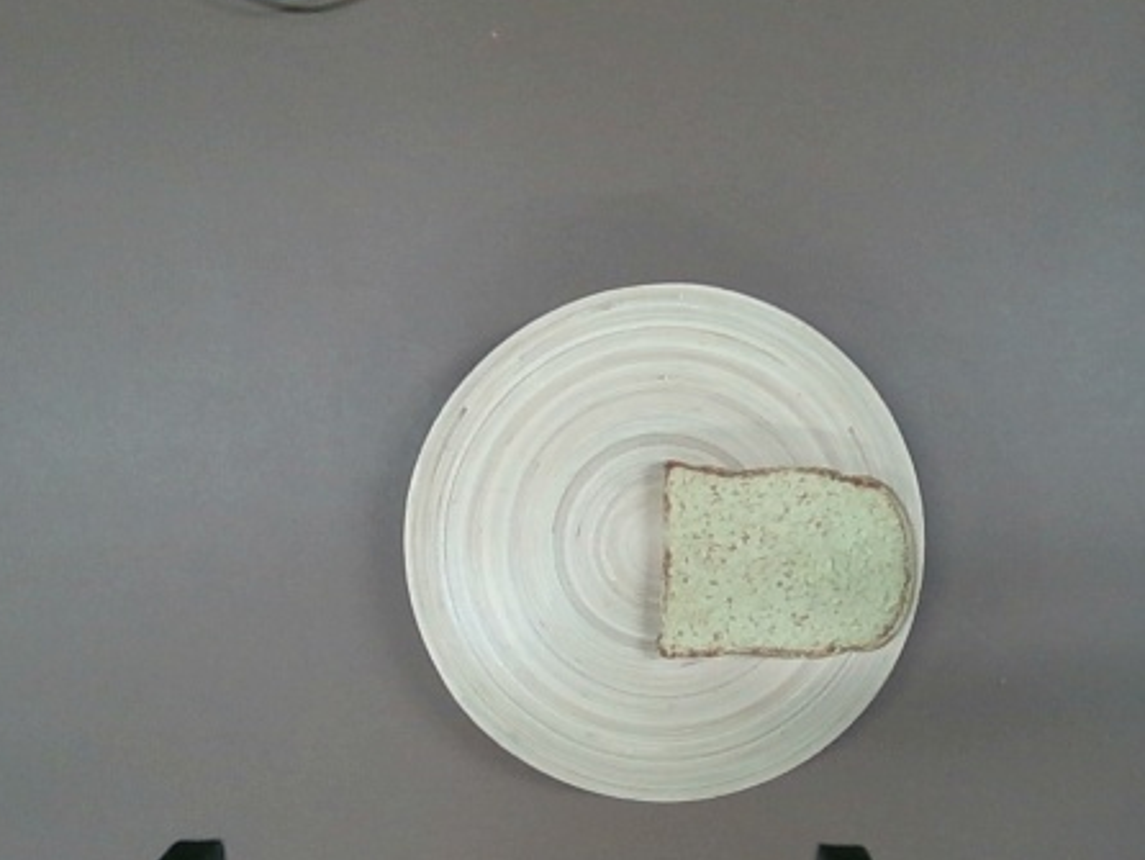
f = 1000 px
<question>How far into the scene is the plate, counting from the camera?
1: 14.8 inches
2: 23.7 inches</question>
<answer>2</answer>
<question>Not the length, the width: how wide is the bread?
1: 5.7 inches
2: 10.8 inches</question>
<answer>1</answer>
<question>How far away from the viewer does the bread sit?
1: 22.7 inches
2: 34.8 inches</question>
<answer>1</answer>
